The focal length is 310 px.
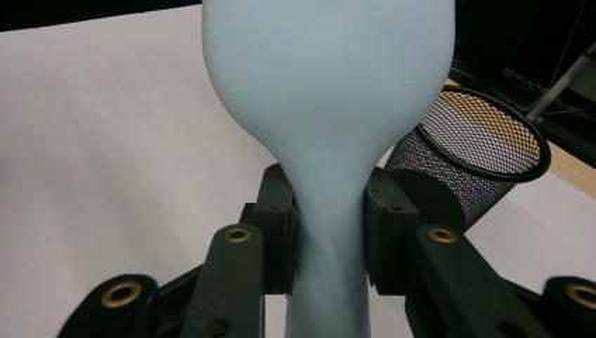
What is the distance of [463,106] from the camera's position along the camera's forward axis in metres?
0.227

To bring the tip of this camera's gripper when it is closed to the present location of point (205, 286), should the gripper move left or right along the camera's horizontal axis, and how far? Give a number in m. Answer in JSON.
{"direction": "left", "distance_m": 0.025}

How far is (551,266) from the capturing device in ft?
0.815

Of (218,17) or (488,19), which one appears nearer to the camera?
(218,17)

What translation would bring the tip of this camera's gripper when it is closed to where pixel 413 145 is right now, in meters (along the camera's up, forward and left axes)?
(0.021, 0.081, -0.065)

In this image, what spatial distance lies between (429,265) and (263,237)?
0.122 feet

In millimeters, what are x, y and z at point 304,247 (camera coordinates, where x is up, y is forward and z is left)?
(-23, 88, -2)

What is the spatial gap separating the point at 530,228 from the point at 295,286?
0.278 m

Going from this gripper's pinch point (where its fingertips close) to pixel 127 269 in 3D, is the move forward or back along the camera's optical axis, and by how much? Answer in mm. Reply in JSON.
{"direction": "forward", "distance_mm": 92}

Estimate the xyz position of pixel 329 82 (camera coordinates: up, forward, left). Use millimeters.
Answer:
(20, 70, -7)

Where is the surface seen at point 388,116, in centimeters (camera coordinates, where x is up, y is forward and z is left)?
(1.3, 7.7, -2.3)

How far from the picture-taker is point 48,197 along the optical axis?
23.1cm

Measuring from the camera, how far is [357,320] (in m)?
0.089

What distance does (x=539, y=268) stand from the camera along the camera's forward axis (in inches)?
9.70

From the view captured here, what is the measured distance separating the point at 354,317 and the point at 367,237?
2.4 cm

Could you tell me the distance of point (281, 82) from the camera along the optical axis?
0.070 metres

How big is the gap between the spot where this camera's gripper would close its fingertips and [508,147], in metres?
0.171

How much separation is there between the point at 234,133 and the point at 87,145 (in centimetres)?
12.8

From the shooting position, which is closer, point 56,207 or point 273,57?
point 273,57

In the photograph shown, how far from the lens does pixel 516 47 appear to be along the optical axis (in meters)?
1.346

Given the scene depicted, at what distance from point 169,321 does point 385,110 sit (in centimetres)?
6.7

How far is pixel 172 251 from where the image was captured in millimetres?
217

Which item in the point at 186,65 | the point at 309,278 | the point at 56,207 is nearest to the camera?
the point at 309,278

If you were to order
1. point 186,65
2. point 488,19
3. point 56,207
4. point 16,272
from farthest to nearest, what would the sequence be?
point 488,19, point 186,65, point 56,207, point 16,272

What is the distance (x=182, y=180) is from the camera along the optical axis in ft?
0.843

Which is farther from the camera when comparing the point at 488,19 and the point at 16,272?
the point at 488,19
